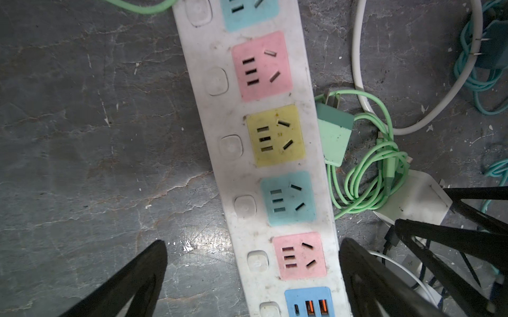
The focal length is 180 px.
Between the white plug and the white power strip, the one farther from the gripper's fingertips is the white plug.
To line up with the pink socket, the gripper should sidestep right.
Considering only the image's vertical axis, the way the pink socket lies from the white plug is down.
